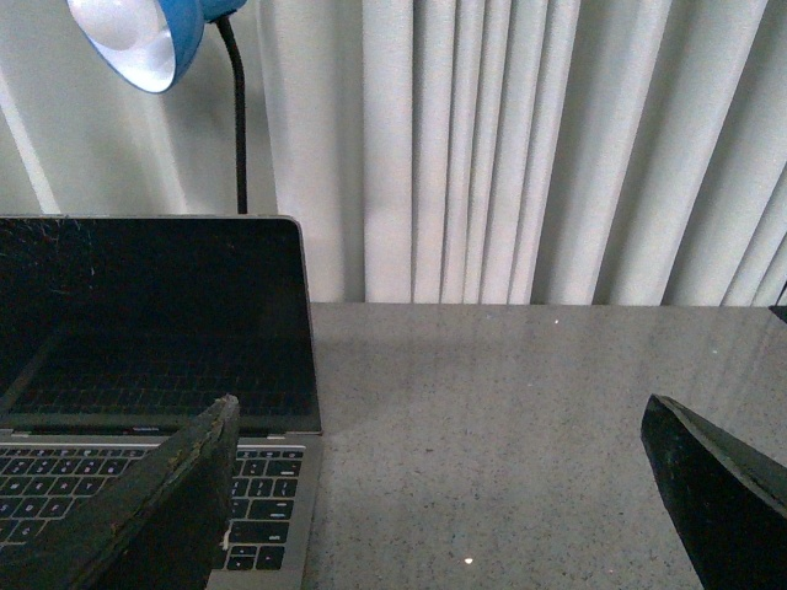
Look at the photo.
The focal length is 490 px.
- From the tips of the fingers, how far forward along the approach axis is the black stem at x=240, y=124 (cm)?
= 40.1
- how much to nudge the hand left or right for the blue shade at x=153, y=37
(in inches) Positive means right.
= -7.3
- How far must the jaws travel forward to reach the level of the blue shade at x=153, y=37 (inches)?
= 12.8
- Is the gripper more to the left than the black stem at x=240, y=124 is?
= no
